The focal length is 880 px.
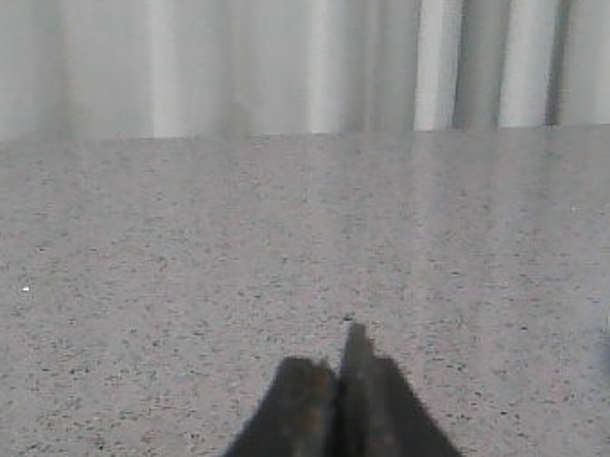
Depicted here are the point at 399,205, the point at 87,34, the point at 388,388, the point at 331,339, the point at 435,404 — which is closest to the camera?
the point at 388,388

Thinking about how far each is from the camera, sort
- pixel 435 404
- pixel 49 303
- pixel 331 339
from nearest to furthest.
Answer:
pixel 435 404 → pixel 331 339 → pixel 49 303

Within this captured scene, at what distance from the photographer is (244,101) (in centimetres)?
81.6

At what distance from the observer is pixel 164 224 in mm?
614

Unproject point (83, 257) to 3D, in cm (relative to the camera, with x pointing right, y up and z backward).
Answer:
(-14.0, -1.8, -56.6)

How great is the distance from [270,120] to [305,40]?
3.34 inches

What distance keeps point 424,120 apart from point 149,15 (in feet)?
0.872

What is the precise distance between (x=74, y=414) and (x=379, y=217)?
283 mm

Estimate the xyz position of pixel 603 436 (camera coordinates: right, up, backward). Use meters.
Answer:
(0.135, -0.094, -0.395)

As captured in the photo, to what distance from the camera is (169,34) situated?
757mm

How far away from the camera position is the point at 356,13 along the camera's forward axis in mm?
778

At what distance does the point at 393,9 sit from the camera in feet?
2.590

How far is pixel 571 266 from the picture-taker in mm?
554

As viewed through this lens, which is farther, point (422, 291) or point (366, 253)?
point (366, 253)

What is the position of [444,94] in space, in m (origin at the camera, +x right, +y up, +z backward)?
(0.129, 0.125, -0.811)

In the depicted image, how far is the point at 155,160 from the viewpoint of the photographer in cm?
73.9

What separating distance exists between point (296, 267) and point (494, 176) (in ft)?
0.756

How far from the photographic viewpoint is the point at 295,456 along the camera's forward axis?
0.297 ft

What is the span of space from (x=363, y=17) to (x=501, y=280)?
0.340m

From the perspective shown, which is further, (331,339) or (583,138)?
(583,138)

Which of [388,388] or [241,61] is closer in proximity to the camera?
[388,388]

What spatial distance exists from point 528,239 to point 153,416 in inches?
11.66

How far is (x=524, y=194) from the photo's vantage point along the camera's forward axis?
0.668m
